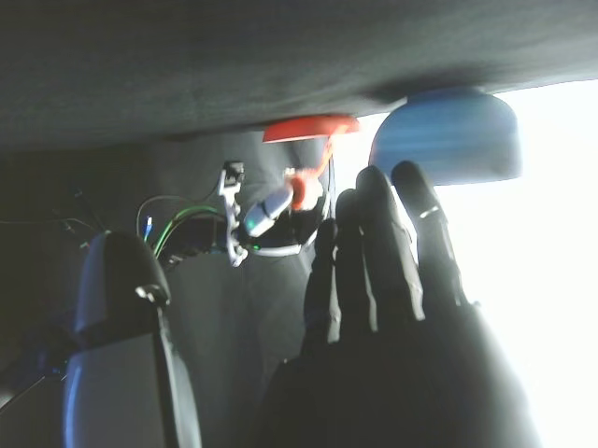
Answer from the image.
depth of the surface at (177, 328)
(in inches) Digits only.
29.3
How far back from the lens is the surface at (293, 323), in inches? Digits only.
32.0
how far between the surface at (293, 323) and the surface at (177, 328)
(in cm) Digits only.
30.1
